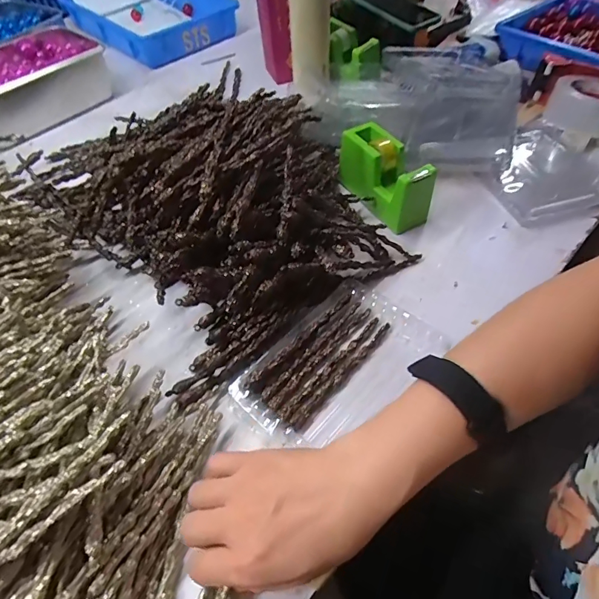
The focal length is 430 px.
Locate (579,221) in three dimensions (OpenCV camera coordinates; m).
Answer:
(0.346, -0.097, 0.532)

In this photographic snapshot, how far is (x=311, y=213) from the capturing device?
427mm

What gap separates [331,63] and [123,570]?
721 mm

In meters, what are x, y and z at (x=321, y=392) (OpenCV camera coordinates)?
(0.020, 0.086, 0.398)

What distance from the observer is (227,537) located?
0.907 feet

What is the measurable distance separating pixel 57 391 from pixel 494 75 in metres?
0.68

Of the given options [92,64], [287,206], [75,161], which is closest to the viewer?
[287,206]

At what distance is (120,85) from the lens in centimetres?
79.4

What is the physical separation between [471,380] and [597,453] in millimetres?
97

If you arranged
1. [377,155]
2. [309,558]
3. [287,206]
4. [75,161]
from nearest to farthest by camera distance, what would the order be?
[309,558]
[287,206]
[377,155]
[75,161]

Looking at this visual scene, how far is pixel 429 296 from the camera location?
471 millimetres

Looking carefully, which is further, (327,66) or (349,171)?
(327,66)

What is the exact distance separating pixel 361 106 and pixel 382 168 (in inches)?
5.36

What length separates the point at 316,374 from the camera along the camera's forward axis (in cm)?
40.8

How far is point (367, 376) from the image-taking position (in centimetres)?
41.3

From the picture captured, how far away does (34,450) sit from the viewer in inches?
11.47

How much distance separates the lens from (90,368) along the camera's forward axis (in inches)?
12.67

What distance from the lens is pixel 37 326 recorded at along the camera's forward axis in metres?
0.40

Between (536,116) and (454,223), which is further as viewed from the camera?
(536,116)

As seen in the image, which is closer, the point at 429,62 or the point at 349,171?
the point at 349,171

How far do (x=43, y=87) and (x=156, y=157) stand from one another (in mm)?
439

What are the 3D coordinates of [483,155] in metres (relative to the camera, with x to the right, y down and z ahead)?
(0.236, -0.185, 0.551)

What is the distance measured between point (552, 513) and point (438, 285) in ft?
0.78
